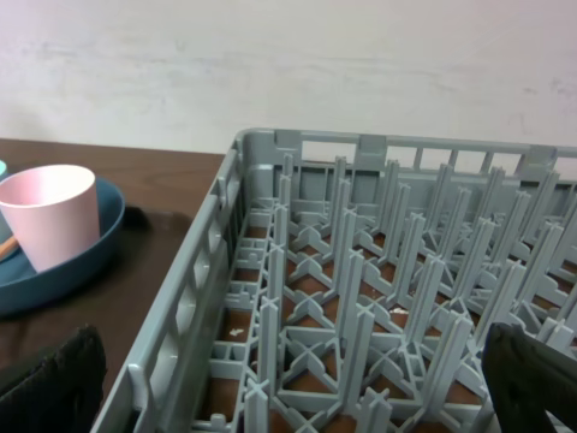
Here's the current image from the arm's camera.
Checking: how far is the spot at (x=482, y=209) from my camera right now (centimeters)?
41.4 centimeters.
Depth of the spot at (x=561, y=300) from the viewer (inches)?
13.2 inches.
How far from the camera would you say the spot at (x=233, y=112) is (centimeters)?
58.9 centimeters.
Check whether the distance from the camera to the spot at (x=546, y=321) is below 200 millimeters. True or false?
False.
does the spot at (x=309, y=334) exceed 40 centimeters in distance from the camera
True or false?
False.
